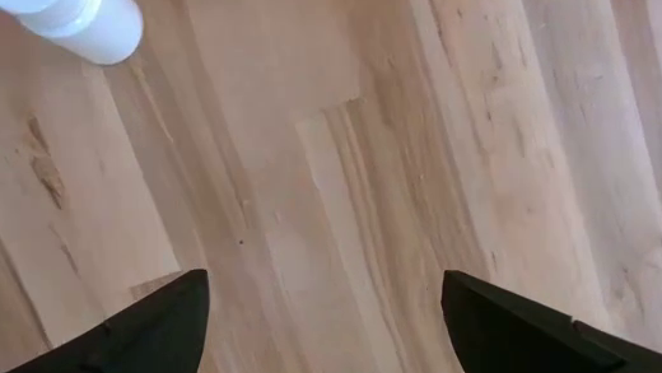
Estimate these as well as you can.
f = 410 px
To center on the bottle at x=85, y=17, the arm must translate left.
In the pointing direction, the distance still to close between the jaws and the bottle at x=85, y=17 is 0.088 meters.
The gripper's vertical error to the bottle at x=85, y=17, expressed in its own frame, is 0.073 meters up.
